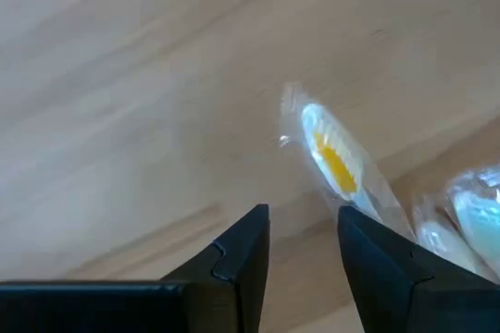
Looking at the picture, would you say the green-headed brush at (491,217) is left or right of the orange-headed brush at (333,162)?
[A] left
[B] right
B
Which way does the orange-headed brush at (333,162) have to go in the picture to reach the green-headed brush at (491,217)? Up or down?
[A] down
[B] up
A
